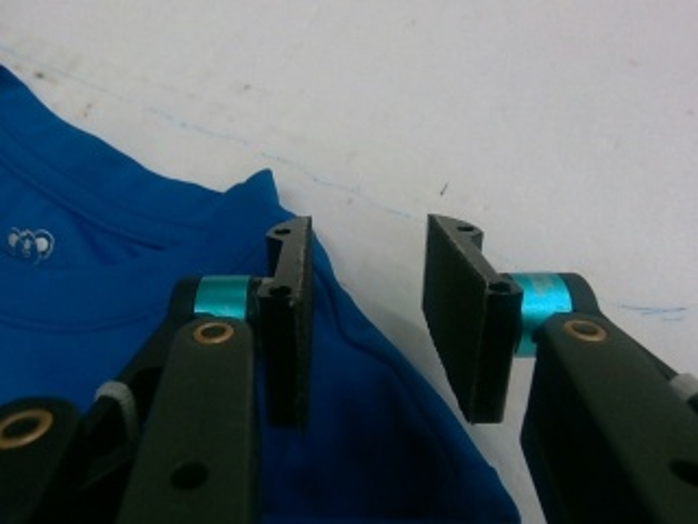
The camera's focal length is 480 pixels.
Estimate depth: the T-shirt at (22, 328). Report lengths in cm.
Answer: 11.6cm
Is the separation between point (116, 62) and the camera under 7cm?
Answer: no
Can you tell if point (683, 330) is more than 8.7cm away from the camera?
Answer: yes
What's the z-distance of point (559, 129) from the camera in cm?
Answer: 13.8cm
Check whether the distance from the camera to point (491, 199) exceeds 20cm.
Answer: no
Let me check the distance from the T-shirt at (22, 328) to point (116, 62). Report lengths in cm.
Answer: 10.5cm
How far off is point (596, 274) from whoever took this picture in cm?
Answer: 11.7cm
